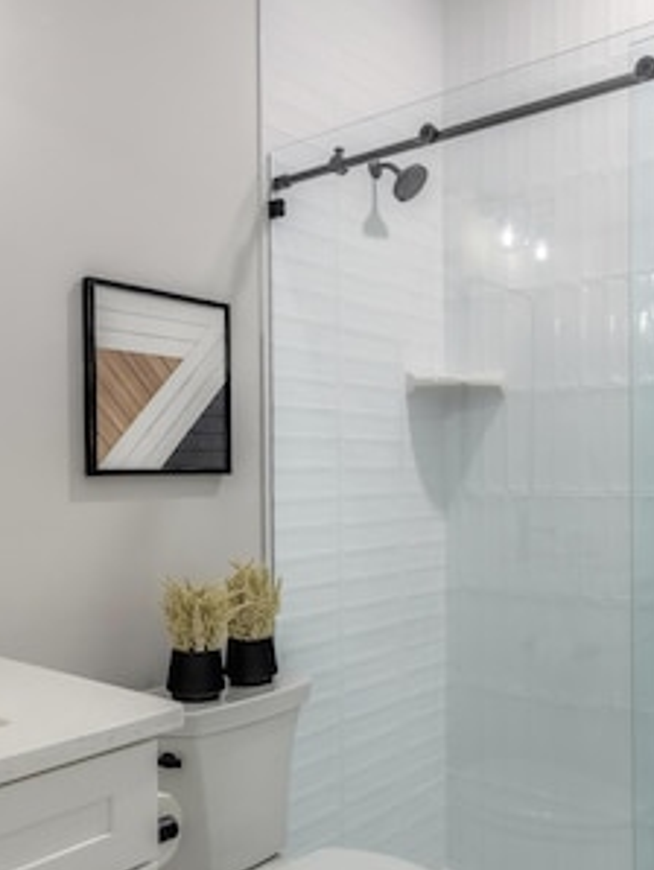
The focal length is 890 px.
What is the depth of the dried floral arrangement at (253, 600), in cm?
178.4
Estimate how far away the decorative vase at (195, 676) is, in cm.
166.7
